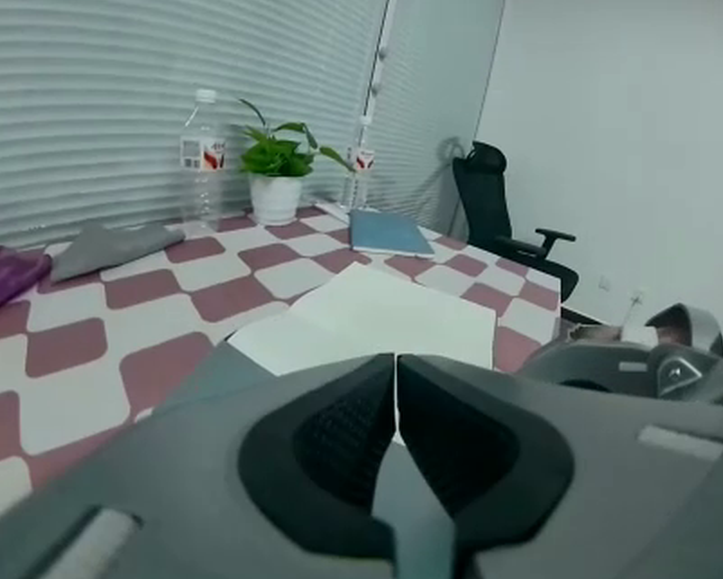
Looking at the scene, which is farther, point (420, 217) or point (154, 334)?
point (420, 217)

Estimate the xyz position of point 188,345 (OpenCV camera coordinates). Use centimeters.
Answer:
(-16.0, 5.7, 24.2)

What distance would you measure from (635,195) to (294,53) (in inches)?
77.61

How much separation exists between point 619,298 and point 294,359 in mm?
2159

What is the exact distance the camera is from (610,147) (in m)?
1.086

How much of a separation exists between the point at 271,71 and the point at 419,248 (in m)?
0.470

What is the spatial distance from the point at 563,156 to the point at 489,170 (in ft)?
1.673

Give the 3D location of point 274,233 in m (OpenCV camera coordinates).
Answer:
(-0.156, -0.096, 0.474)

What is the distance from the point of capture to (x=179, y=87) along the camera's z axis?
0.336 metres

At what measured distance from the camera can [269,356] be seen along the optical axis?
9.62 inches

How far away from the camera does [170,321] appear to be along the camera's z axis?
26.0cm

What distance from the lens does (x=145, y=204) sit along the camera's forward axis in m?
0.402

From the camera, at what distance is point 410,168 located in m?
1.018

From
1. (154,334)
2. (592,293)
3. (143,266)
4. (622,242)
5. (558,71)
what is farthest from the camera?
(592,293)

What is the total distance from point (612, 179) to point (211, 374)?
2.025 m

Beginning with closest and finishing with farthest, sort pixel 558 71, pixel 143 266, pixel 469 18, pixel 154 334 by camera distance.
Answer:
pixel 154 334
pixel 143 266
pixel 469 18
pixel 558 71

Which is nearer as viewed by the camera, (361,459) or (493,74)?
(361,459)

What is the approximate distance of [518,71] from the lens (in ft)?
3.807

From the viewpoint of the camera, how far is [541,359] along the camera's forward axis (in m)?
0.143

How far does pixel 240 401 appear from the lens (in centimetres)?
7.4

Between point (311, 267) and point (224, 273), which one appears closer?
point (224, 273)

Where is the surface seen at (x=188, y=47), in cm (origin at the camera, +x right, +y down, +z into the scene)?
(-30.7, -37.4, 30.3)

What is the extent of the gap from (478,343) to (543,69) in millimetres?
1868
